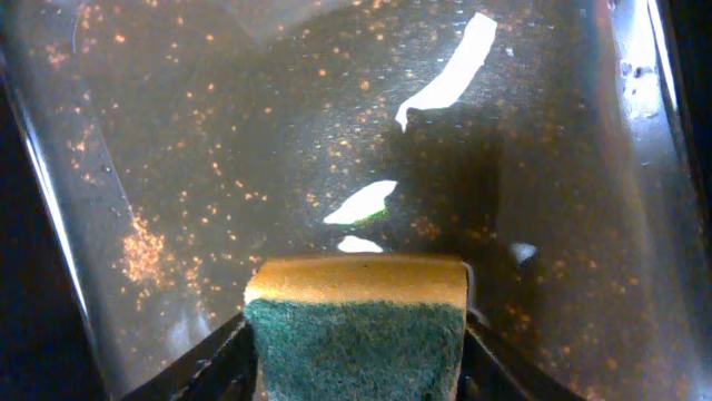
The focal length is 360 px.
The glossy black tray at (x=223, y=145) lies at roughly 10.7 centimeters from the camera.
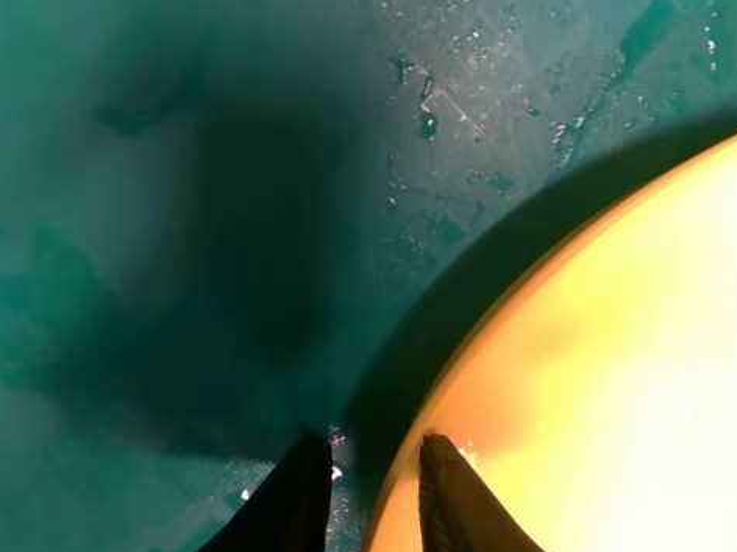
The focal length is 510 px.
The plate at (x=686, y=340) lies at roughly 9.7 centimeters from the camera.
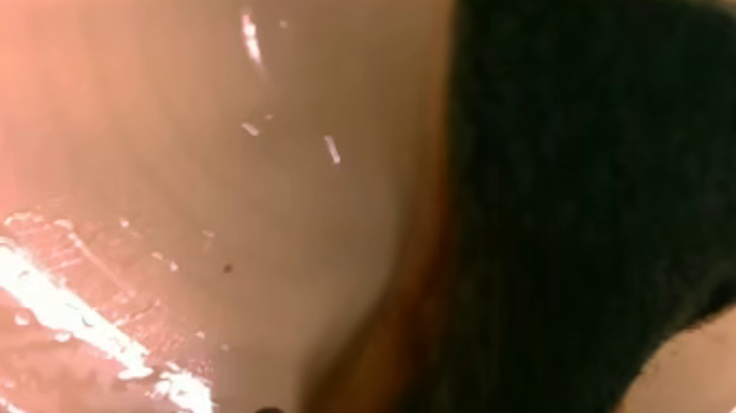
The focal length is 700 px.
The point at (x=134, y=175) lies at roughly 10.0 centimeters from the camera.
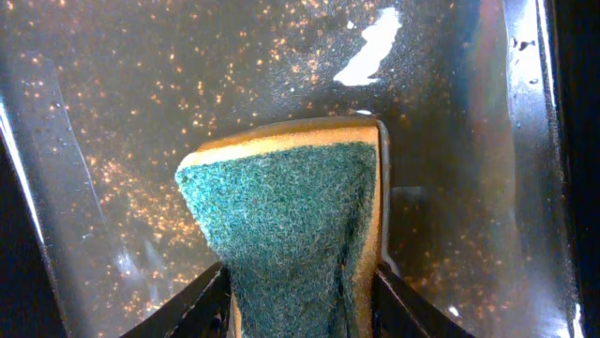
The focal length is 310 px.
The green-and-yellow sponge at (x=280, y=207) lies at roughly 8.1 centimeters from the camera.
